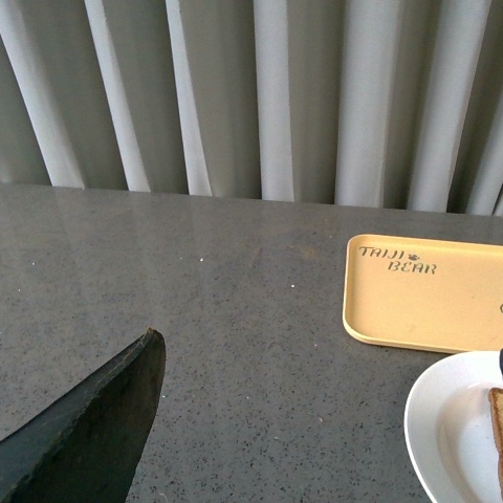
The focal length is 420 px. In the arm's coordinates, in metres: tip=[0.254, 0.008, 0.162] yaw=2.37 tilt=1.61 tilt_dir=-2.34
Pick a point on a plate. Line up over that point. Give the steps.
Plate: pixel (449, 418)
Where the gripper would land: below the image
Gap right in the image: about 0.132 m
Gap up in the image: about 0.170 m
Image right, in the arm's axes = (cos(yaw), sin(yaw)) = (cos(2.37), sin(2.37)) = (-0.717, 0.697)
Image up, in the arm's axes = (-sin(yaw), cos(yaw)) = (-0.697, -0.717)
Move = gap right * image right + gap up * image up = 0.132 * (-0.717, 0.697) + 0.170 * (-0.697, -0.717) = (-0.213, -0.030) m
Target = tip + move = (0.254, 0.008) + (-0.213, -0.030) = (0.041, -0.022) m
Length of the move = sqrt((-0.213)^2 + (-0.030)^2) = 0.215 m
Lined up before moving (within 0.02 m)? 0.215 >= 0.02, so no
